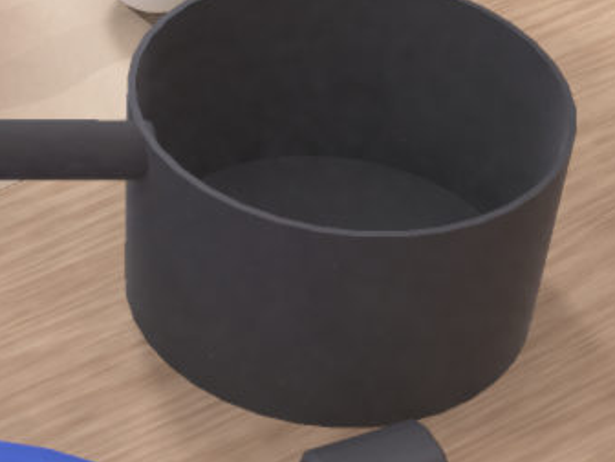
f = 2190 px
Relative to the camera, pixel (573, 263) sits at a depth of 91 cm.
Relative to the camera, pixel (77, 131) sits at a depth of 79 cm.
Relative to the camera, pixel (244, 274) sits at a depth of 78 cm.
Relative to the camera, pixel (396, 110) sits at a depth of 92 cm.
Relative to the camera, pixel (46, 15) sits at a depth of 101 cm.
